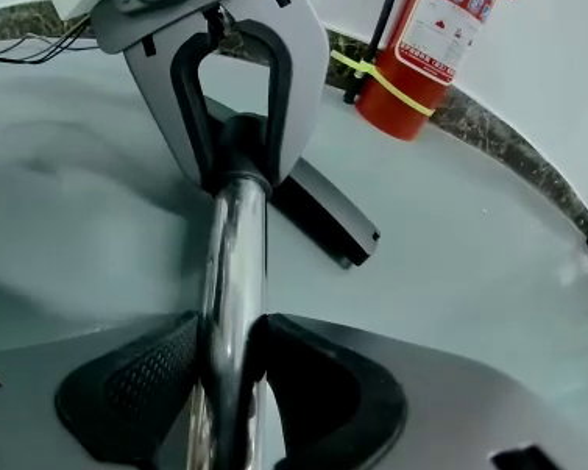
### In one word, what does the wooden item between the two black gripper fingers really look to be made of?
Metal

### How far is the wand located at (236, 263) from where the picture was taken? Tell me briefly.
That's 11.4 cm.

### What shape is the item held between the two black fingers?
A long, straight cylinder

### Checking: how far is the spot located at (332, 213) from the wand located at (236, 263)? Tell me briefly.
Close to 10.0 cm.

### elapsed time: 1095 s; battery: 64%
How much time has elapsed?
The elapsed time is 1095 s.

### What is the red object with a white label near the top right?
It is a fire extinguisher.

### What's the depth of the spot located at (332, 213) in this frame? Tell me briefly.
Maybe 18.9 cm.

